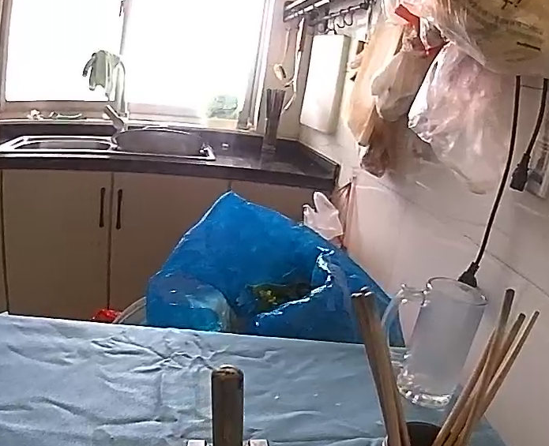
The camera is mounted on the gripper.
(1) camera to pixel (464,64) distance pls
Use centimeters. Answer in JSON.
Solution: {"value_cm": 75.2}
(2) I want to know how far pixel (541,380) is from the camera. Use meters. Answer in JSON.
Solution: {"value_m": 0.617}
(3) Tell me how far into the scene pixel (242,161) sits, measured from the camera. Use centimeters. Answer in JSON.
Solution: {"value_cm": 167.5}
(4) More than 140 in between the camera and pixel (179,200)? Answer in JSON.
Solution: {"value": false}
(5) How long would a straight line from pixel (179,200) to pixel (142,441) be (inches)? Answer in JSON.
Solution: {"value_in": 45.8}
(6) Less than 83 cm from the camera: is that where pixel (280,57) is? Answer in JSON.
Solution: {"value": false}
